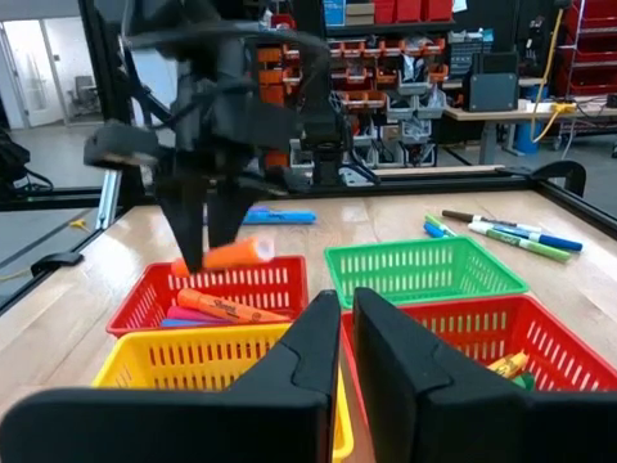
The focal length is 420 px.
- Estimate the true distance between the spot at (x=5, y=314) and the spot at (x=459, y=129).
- Roughly 233.1 cm
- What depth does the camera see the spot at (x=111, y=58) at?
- Roughly 65.2 cm
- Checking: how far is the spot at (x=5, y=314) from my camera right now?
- Roughly 43.8 cm
